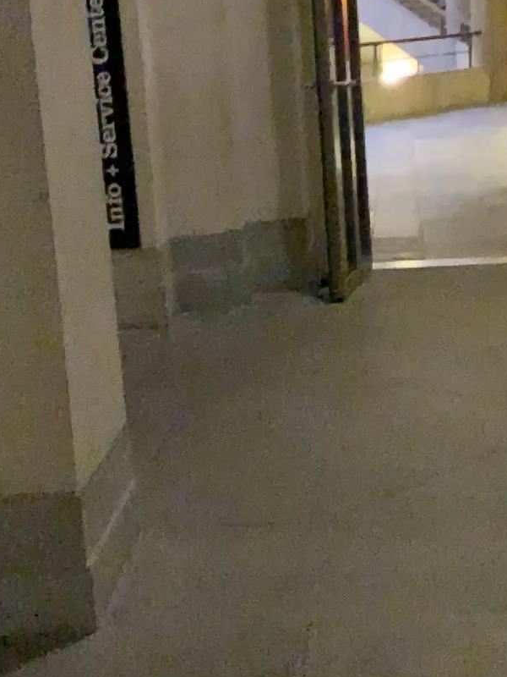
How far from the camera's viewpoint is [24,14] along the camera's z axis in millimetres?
3033

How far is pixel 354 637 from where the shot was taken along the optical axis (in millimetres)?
3121

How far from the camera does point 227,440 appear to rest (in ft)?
15.0

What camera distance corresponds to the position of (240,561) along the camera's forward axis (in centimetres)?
361

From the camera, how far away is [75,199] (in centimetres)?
324

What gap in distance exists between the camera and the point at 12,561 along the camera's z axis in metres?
3.28

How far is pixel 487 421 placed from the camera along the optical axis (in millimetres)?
4536
